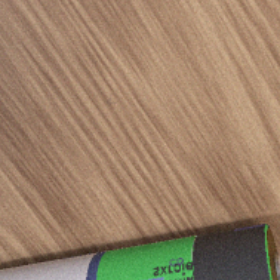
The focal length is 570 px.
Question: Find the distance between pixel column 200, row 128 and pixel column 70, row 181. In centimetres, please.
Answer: 2.9 centimetres

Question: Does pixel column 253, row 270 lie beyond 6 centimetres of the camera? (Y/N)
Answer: Y.

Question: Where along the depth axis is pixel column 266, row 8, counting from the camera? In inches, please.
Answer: Depth: 4.0 inches.

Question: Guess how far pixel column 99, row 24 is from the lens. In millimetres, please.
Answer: 109 millimetres.

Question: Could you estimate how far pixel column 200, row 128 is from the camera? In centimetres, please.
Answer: Somewhere near 11.1 centimetres.

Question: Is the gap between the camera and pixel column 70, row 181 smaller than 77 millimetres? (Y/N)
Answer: N.

